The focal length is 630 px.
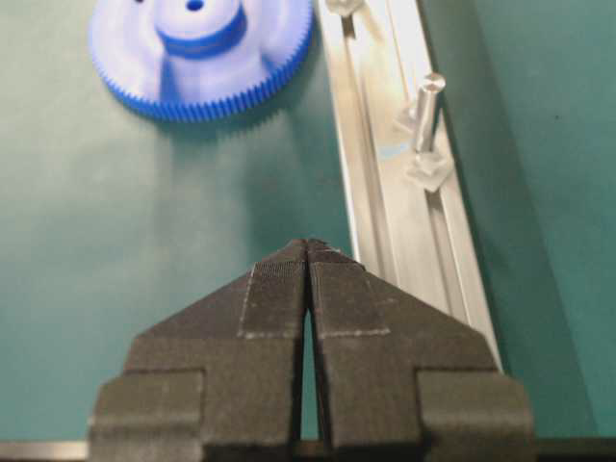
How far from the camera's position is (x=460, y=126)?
366 mm

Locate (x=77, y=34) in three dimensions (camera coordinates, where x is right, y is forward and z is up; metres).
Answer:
(-0.157, 0.432, 0.143)

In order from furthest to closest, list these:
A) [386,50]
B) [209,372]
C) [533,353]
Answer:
[386,50] → [533,353] → [209,372]

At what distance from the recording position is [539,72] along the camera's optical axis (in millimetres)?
376

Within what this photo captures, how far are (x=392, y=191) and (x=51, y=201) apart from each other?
20.3cm

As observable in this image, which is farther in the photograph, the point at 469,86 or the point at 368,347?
the point at 469,86

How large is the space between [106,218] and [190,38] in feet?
0.41

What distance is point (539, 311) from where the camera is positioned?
1.030ft

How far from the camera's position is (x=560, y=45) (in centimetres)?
38.4

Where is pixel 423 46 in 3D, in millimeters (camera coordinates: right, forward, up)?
(69, 363, 112)

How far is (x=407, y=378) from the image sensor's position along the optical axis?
82 mm

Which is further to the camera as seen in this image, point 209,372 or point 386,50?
point 386,50

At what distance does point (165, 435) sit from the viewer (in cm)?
7.7

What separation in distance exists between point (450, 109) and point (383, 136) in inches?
2.26

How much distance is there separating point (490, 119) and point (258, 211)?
0.15 metres

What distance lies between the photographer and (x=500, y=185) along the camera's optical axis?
1.137ft

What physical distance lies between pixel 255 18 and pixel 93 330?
219 millimetres

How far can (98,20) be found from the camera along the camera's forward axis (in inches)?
16.79

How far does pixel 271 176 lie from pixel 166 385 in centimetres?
29.0

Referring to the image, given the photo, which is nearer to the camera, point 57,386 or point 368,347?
point 368,347

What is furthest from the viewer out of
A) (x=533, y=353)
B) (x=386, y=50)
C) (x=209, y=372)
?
(x=386, y=50)

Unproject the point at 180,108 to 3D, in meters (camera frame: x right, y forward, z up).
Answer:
(-0.075, 0.381, 0.080)

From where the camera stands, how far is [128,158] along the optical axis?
382 millimetres
